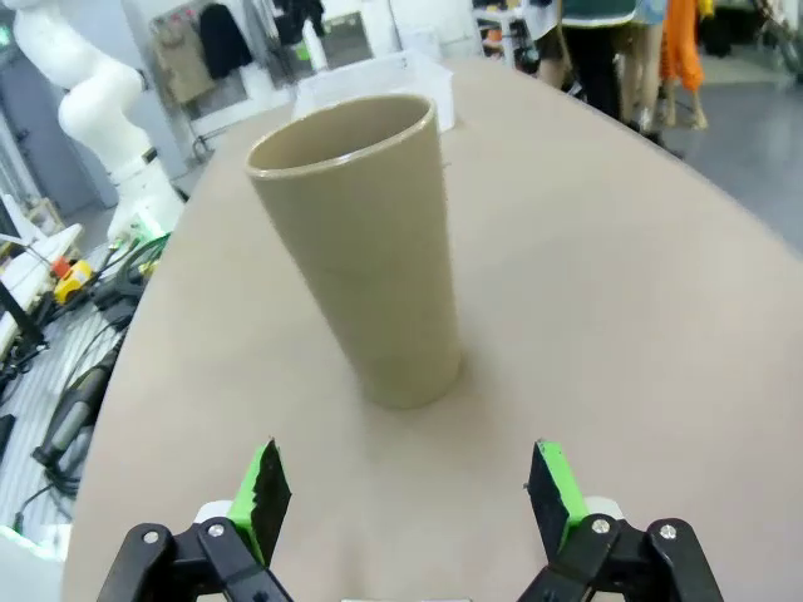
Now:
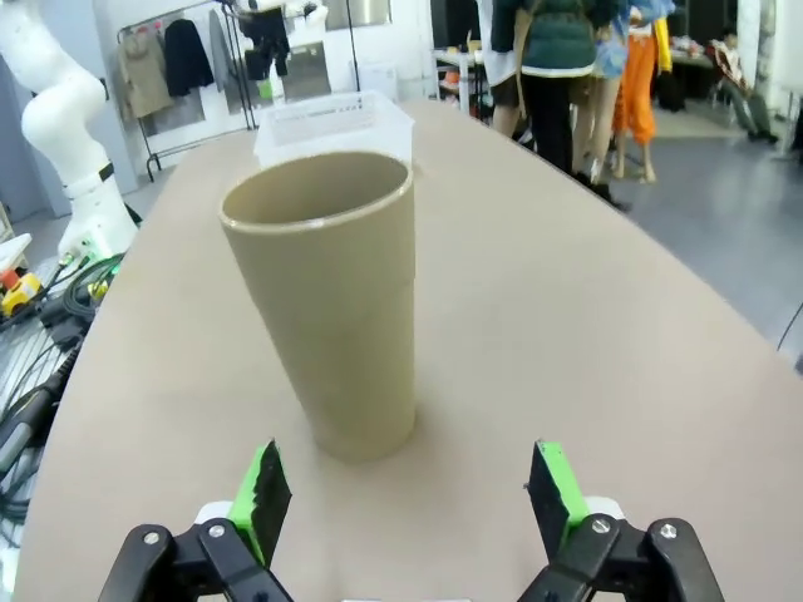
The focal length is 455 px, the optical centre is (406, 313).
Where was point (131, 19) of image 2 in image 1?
[161, 9]
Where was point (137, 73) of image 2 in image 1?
[175, 60]
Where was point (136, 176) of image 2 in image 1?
[184, 159]
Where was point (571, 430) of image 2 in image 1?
[626, 374]
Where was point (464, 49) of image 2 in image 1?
[504, 6]
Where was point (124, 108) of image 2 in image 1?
[166, 95]
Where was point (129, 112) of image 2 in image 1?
[171, 98]
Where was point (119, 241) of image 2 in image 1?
[168, 220]
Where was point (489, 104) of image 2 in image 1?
[535, 59]
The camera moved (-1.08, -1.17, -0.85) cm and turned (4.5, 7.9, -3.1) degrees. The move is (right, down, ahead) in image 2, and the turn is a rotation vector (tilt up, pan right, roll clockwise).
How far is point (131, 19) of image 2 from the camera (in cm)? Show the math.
Match in image 1: (161, 9)
Lens distortion: too large to triangulate
Estimated depth ≈ 268.7 cm
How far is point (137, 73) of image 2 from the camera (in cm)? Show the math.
Match in image 1: (175, 60)
Lens distortion: too large to triangulate
Estimated depth ≈ 287.8 cm
